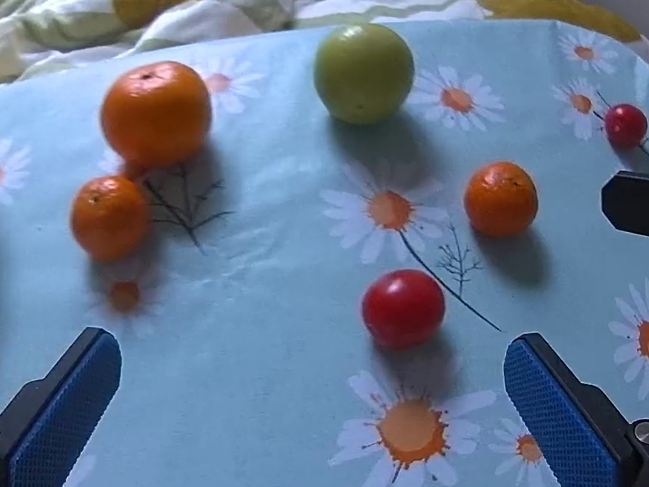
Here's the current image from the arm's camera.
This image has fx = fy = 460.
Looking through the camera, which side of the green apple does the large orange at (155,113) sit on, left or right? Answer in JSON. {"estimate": "left"}
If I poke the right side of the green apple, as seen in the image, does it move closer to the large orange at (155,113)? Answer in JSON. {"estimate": "yes"}
